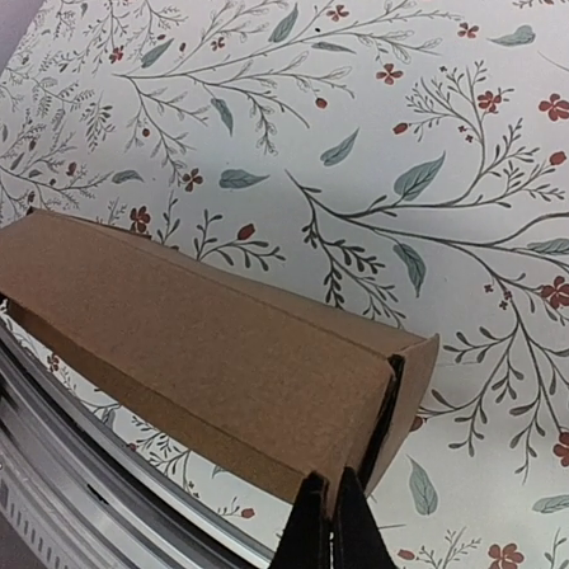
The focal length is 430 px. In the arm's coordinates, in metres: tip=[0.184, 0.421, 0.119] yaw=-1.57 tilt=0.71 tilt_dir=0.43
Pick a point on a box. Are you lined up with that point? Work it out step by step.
Box: at (269, 381)
Going straight down, the gripper lands at: (329, 485)
Offset right in the image ≈ -0.013 m
Offset up in the image ≈ 0.025 m
Image right, in the arm's axes = (cos(yaw), sin(yaw)) = (cos(-1.57), sin(-1.57)) = (0.001, -1.000)
Image up, in the arm's axes = (-sin(yaw), cos(yaw)) = (1.000, 0.001)
Move = offset right × image right + offset up × image up = -0.013 × (0.001, -1.000) + 0.025 × (1.000, 0.001) = (0.025, 0.013) m
New position = tip + move = (0.184, 0.421) + (0.025, 0.013) = (0.209, 0.434) m
Distance to move = √(0.025² + 0.013²) = 0.028 m
Lined up (within 0.02 m)? 0.028 ≥ 0.02, so no
